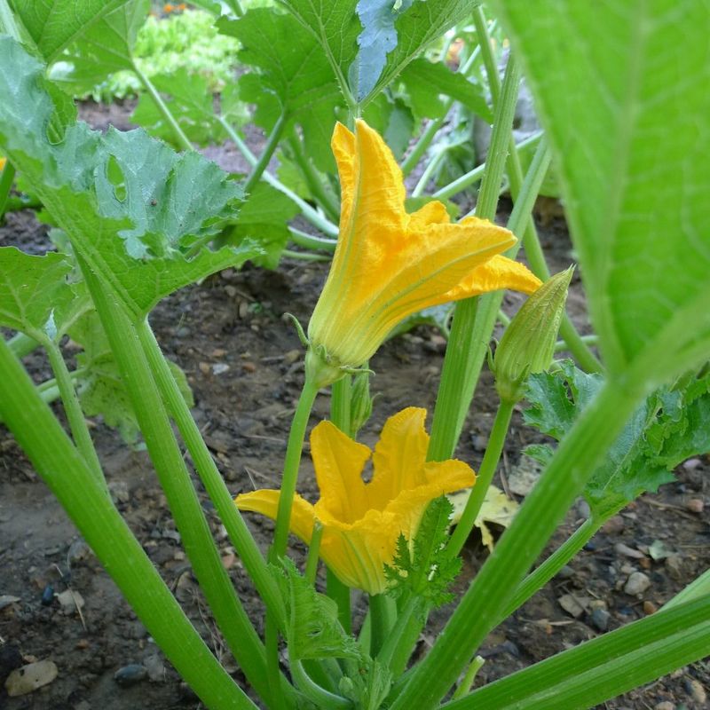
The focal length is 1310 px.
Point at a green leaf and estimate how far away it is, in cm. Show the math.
Pixel: (108, 380)
Endpoints: (72, 327), (139, 431)
Apparent size = √((139 − 72)² + (431 − 327)²) = 124 px
Actual size ≈ 9.6 cm
Depth = focal length × actual size ÷ apparent size = 1310 × 9.6 ÷ 124 = 101.4 cm
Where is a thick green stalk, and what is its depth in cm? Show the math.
Pixel: (179, 484)
Endpoints: (80, 260), (264, 697)
Apparent size = √((264 − 80)² + (697 − 260)²) = 474 px
Actual size ≈ 26.2 cm
Depth = focal length × actual size ÷ apparent size = 1310 × 26.2 ÷ 474 = 72.4 cm
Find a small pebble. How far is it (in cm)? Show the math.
Pixel: (30, 677)
Endpoints: (5, 689), (56, 666)
Apparent size = √((56 − 5)² + (689 − 666)²) = 56 px
Actual size ≈ 3.6 cm
Depth = focal length × actual size ÷ apparent size = 1310 × 3.6 ÷ 56 = 84.2 cm
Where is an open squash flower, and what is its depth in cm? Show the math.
Pixel: (397, 256)
Endpoints: (331, 381), (432, 201)
Apparent size = √((432 − 331)² + (381 − 201)²) = 206 px
Actual size ≈ 10.7 cm
Depth = focal length × actual size ÷ apparent size = 1310 × 10.7 ÷ 206 = 68.0 cm
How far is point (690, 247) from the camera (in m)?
0.492
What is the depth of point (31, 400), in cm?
59.8
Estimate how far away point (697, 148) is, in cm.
47.9
